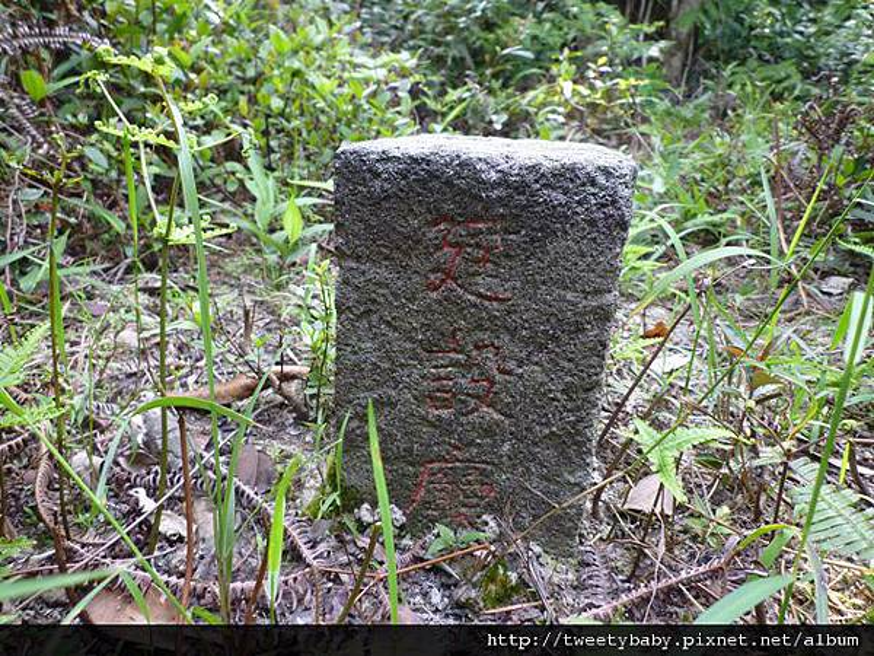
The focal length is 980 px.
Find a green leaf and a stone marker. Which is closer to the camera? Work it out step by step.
Green leaf: at (385, 509), depth ≈ 41.1 cm
Stone marker: at (478, 319), depth ≈ 51.1 cm
Depths: 41.1 < 51.1
Closer to the camera: green leaf
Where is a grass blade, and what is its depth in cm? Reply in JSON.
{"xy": [278, 534], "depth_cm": 42.8}
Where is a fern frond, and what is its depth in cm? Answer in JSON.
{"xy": [673, 451], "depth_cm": 50.7}
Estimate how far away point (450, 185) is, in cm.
49.1
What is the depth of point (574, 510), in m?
0.53
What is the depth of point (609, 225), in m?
0.49
